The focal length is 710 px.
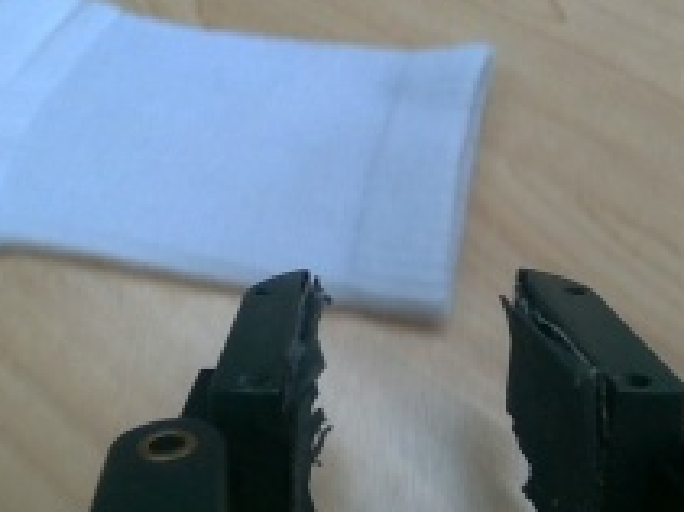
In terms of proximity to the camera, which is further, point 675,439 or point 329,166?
point 329,166

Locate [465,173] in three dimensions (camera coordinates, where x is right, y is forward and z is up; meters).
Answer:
(0.028, 0.161, 0.019)

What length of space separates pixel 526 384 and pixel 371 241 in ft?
0.22

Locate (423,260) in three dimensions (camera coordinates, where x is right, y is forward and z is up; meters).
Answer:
(0.017, 0.150, -0.001)

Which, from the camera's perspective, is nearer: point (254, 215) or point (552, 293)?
point (552, 293)

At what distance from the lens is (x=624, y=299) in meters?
0.14

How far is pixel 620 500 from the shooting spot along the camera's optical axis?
0.240 ft

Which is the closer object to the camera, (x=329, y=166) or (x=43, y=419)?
(x=43, y=419)

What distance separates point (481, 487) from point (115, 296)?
0.08m

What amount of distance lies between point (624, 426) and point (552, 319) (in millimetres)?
18

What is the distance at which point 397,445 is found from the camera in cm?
13.0

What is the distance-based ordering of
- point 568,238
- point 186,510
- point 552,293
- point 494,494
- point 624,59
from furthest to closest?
point 624,59, point 568,238, point 494,494, point 552,293, point 186,510

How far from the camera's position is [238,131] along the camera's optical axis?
0.17 metres

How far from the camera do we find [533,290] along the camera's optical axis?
0.09 metres

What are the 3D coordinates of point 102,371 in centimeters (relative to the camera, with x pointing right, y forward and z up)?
(-4.8, 14.2, -2.3)

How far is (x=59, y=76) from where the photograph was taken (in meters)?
0.18

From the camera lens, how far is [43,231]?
0.523 feet

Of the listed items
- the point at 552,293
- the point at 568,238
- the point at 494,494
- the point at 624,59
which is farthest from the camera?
the point at 624,59

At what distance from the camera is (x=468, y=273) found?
0.15 m

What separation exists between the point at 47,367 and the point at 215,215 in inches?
1.88

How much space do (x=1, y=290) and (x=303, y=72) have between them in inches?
3.45

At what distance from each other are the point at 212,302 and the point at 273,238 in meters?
0.02

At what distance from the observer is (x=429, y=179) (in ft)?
0.53
